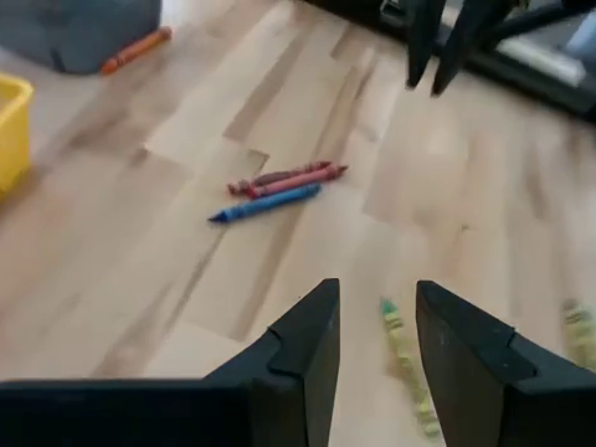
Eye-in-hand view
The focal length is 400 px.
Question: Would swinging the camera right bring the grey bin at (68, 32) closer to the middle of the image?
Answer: no

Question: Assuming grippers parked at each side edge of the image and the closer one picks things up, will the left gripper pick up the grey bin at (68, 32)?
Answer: yes

